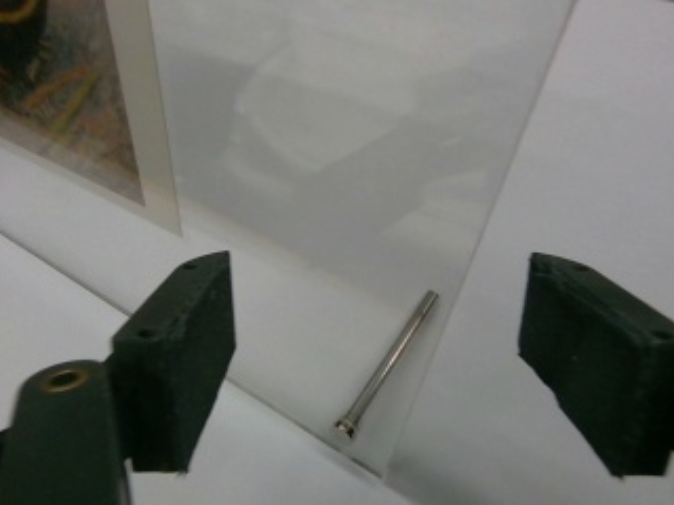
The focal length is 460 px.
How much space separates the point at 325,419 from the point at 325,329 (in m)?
0.03

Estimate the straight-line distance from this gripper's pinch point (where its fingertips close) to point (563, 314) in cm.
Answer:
4.3

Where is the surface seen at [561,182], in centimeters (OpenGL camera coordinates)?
(10.7, 3.4, -21.8)

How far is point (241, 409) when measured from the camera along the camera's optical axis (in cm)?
14.7

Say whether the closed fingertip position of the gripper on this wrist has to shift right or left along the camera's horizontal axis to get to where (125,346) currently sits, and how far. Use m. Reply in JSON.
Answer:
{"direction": "left", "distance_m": 0.039}

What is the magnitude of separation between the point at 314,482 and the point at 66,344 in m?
0.10

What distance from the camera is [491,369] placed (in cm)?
15.7

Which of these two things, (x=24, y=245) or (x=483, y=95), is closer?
(x=24, y=245)

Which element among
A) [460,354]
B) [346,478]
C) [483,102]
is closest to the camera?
[346,478]

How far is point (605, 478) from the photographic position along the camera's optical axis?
136 millimetres

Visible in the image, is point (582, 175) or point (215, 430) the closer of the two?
point (215, 430)

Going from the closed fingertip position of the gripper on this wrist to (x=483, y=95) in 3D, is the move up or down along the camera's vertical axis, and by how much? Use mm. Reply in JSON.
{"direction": "up", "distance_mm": 98}

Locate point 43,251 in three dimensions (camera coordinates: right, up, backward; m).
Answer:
(-0.122, 0.000, -0.189)

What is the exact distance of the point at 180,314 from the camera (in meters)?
0.07

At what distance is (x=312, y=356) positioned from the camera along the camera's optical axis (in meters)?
0.16

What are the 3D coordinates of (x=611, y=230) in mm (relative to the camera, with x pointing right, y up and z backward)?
(120, 10, -198)

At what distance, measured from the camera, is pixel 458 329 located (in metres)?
0.17

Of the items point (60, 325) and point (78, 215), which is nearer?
point (60, 325)

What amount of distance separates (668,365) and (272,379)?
11.5cm

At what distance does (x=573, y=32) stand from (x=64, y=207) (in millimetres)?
339

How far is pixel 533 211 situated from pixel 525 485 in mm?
118

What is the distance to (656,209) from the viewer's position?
8.13 inches

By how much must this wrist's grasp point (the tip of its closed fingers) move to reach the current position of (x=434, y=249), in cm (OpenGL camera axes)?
(3.2, 0.8, -8.0)

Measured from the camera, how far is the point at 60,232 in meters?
0.20

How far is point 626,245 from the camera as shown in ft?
0.63

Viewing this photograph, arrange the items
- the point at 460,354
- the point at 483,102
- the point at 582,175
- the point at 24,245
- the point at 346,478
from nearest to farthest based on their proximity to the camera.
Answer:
the point at 346,478 < the point at 460,354 < the point at 24,245 < the point at 582,175 < the point at 483,102

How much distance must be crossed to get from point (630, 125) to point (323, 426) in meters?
0.23
